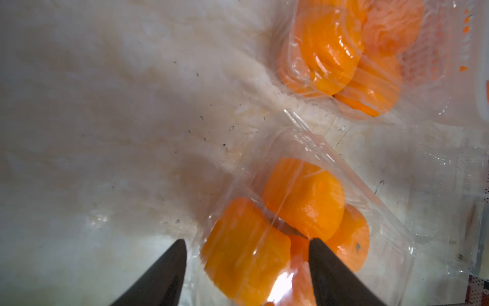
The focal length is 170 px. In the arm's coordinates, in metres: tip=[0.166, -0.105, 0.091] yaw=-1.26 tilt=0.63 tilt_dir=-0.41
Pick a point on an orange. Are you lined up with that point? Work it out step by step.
Orange: pixel (246, 251)
Going straight down, the gripper lands at: (211, 205)
Error right in the picture ≈ 0.010 m
Error up in the picture ≈ -0.016 m
Picture right, in the arm's axes = (cos(yaw), sin(yaw)) = (cos(-1.26), sin(-1.26)) = (0.306, -0.952)
Picture up, in the arm's axes = (-sin(yaw), cos(yaw)) = (0.952, 0.306)
Move = error right × picture right + error up × picture up = 0.010 × (0.306, -0.952) + (-0.016) × (0.952, 0.306) = (-0.012, -0.014) m
Target = tip + move = (0.166, -0.105) + (-0.012, -0.014) = (0.154, -0.119) m
Distance to move = √((-0.012)² + (-0.014)²) = 0.018 m
Lined up (within 0.02 m)? 0.018 < 0.02, so yes
